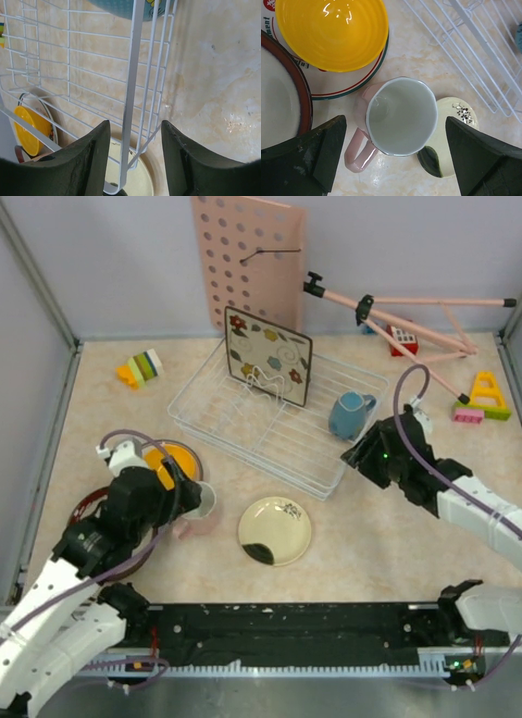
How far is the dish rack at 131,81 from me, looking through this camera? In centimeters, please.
Approx. 13 centimetres.

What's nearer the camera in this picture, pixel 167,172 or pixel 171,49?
Pixel 167,172.

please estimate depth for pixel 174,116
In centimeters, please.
Approx. 24 centimetres.

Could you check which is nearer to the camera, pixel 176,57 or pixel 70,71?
Pixel 176,57.

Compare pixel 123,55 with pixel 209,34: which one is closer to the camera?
Pixel 209,34.

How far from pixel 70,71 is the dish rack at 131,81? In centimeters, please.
Approx. 28 centimetres.

